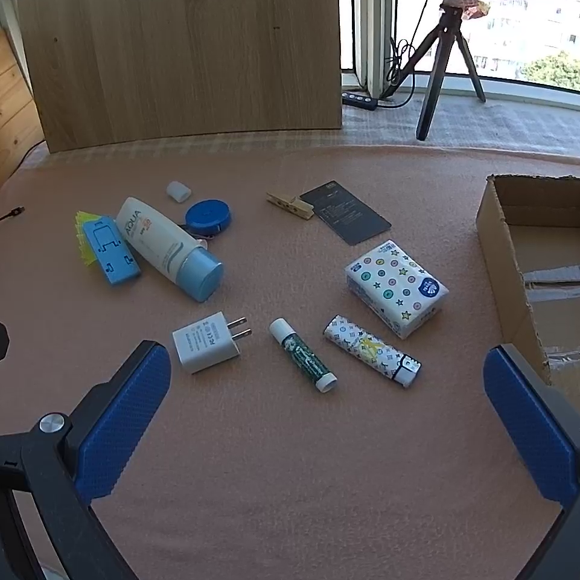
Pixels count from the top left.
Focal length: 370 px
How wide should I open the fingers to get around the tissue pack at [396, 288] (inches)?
That'd be about 3.1 inches.
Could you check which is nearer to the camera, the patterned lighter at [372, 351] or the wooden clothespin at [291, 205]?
The patterned lighter.
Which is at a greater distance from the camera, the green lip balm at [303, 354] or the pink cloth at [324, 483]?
The green lip balm is further away.
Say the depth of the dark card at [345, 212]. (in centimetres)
It's 40.0 centimetres away.
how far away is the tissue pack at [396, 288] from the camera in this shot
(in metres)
It's roughly 0.297 metres from the lens.
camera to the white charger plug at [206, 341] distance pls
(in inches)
The depth is 10.9 inches.
